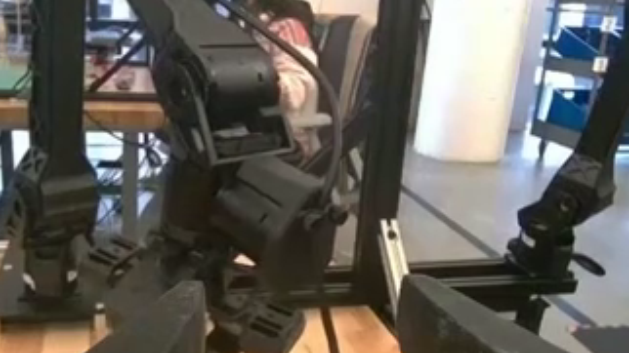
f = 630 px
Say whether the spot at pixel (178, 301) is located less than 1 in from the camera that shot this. nope
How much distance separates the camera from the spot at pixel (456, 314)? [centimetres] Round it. 9 cm
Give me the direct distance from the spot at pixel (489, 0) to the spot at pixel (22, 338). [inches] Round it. 156 in
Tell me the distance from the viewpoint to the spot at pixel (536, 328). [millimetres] 812 mm
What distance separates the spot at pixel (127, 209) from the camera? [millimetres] 2220 mm
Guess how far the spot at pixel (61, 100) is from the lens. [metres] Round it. 0.58 m
